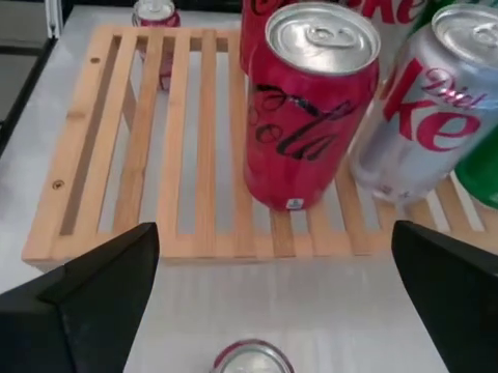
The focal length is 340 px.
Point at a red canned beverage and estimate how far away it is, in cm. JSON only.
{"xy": [314, 61], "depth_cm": 14.7}
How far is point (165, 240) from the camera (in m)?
0.23
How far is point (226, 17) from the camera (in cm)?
64.4
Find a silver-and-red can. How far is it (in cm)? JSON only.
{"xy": [250, 356], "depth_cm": 23.5}
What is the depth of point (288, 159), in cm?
18.8
